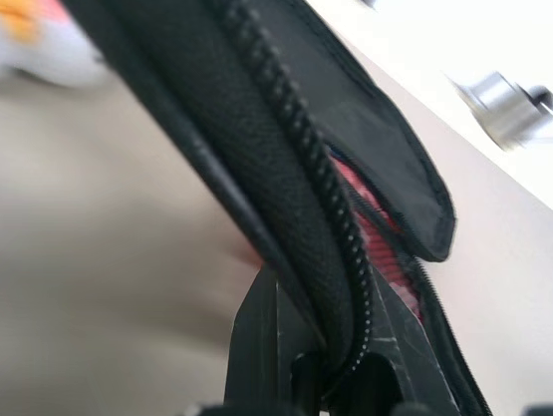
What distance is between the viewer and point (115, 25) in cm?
4.4

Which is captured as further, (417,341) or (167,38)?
(417,341)

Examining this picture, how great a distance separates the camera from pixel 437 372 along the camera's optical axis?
63mm

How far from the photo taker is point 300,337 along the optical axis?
0.064 m

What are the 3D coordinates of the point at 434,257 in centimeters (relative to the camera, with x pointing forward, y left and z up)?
(24.9, -10.0, -3.2)

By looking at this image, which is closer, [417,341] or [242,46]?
[242,46]

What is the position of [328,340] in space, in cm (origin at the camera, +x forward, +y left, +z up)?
(6.0, -0.8, -2.0)

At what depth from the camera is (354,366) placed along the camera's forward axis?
0.062 metres

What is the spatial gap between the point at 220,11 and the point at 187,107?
1.1cm

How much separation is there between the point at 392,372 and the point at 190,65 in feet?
0.167

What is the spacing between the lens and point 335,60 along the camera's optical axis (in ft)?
1.118

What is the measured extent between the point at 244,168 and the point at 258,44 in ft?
0.049

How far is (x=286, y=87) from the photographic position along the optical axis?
0.048 metres

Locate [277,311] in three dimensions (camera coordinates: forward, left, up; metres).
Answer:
(0.068, 0.000, -0.018)

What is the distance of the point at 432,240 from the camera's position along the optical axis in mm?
259

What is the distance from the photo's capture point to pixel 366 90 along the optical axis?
34.6 cm

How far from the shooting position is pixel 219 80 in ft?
0.152
